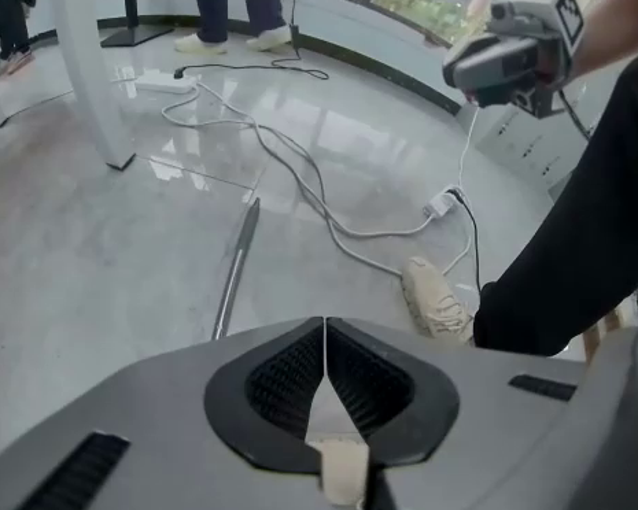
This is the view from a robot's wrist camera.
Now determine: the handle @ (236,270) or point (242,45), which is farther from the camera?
Point (242,45).
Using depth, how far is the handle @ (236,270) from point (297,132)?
Approximately 419 millimeters.
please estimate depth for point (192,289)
Approximately 296 millimeters.
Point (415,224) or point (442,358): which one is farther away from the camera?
Point (415,224).
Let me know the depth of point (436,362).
Approximately 68 millimeters.
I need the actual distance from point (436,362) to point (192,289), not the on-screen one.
Approximately 329 millimeters.
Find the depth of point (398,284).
Approximately 406 millimeters.
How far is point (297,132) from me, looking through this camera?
Approximately 512 millimeters.
